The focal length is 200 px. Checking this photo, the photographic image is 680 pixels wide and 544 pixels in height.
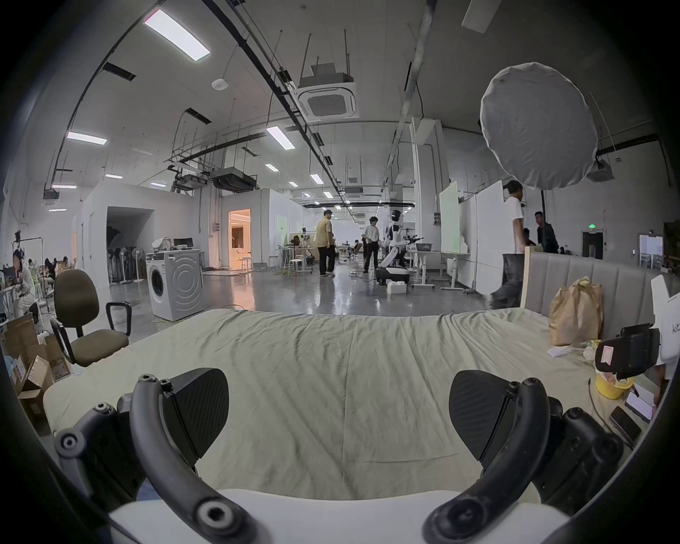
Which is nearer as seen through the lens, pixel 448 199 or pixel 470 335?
pixel 470 335

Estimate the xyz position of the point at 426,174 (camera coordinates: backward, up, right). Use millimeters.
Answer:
(-5225, 2958, 2571)

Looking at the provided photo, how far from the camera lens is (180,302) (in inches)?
75.15

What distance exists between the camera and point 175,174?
185.12 inches

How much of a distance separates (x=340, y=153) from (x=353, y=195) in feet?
5.544

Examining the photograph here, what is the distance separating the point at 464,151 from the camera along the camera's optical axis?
534.6cm

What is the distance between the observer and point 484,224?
262.6 cm

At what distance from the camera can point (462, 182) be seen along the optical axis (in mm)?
5612

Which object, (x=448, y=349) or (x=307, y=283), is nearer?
(x=448, y=349)

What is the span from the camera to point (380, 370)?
0.539m

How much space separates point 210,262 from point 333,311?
5.809 metres

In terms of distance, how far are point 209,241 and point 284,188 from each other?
3.481 metres

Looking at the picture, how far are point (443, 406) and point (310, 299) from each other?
306.8cm

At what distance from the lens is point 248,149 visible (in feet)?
18.623

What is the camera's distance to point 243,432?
29.0 cm

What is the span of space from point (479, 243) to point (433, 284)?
4.100 feet

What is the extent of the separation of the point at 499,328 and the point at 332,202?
23.983ft

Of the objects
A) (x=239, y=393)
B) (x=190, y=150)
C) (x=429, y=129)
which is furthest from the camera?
(x=190, y=150)

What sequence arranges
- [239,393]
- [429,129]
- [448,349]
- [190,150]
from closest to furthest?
[239,393]
[448,349]
[429,129]
[190,150]

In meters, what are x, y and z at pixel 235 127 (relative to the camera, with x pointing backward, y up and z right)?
(-4.461, 4.341, -3.141)

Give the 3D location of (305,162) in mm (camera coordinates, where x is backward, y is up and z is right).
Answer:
(-6529, 4012, -1255)

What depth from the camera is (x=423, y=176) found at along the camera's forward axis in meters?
5.256
